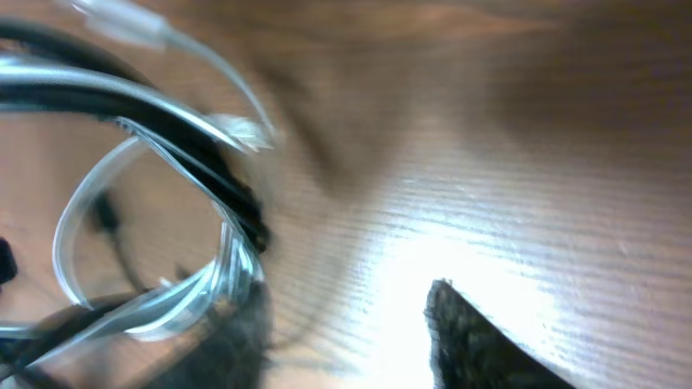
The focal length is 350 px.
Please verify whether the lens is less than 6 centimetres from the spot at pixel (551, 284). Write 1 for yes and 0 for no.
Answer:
0
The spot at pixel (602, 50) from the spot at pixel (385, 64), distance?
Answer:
About 8.3 centimetres.
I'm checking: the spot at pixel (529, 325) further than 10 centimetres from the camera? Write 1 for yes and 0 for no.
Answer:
1
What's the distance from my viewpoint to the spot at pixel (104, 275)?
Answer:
About 34.4 centimetres.
